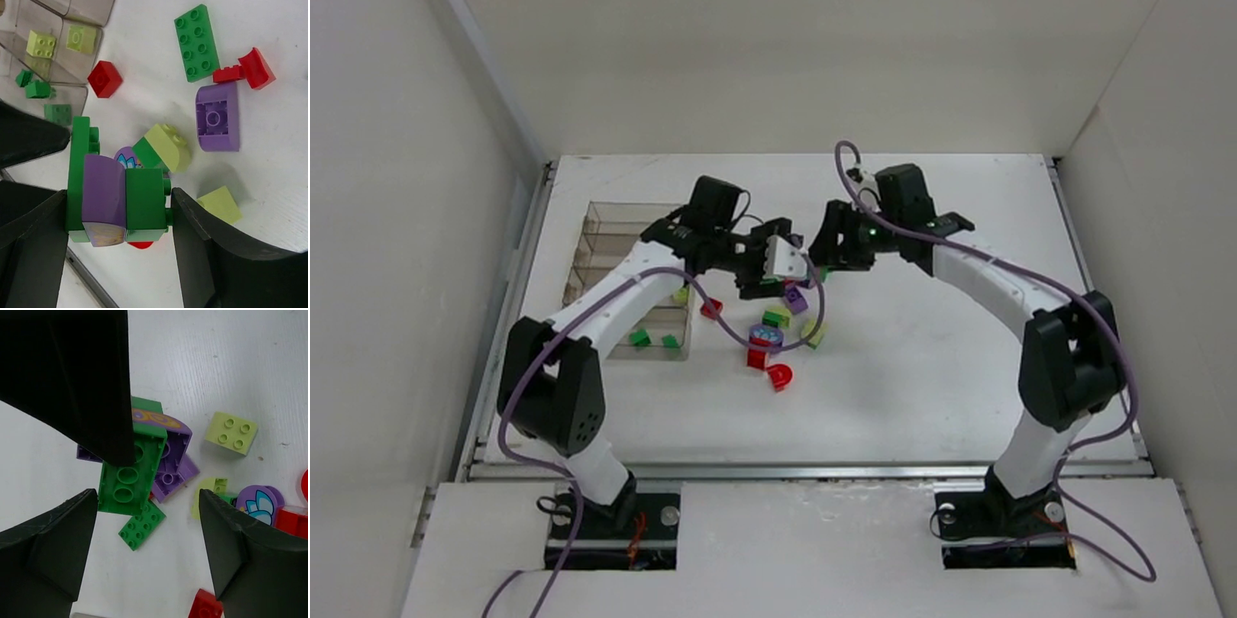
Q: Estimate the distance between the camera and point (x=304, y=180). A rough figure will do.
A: ~238 mm
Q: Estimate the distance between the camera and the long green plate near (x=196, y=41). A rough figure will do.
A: ~269 mm
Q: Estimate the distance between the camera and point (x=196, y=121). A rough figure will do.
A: ~265 mm
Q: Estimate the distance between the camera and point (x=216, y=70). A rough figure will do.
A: ~259 mm
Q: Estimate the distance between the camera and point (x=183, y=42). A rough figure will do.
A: ~277 mm
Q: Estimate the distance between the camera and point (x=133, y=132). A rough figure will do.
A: ~343 mm
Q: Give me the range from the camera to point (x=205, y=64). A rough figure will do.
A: ~266 mm
